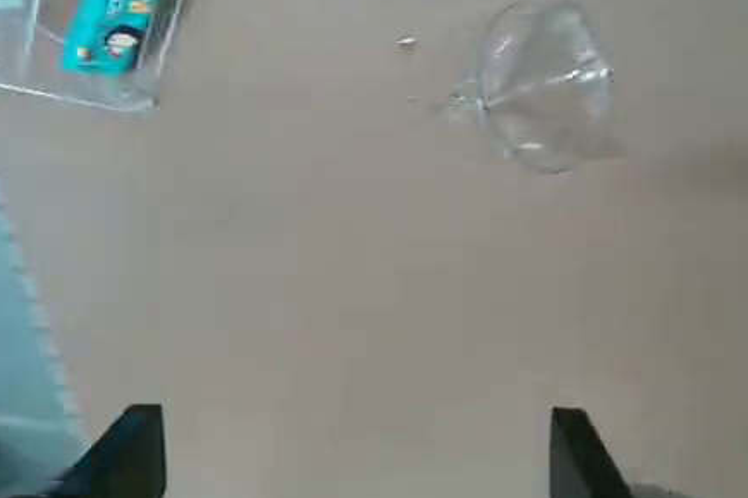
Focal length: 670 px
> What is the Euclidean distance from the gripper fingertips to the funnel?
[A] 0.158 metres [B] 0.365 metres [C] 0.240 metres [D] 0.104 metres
B
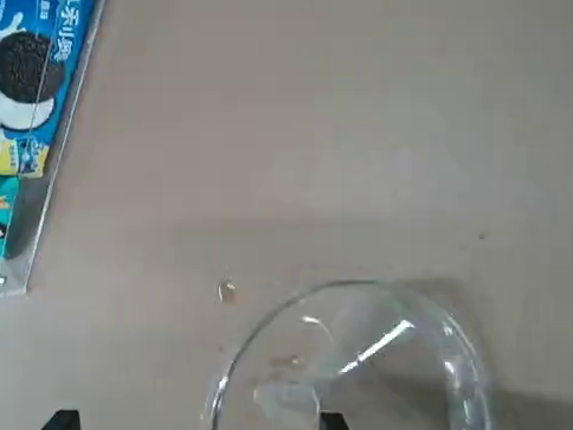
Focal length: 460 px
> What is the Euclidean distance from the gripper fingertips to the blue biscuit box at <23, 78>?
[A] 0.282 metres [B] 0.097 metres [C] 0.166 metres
A
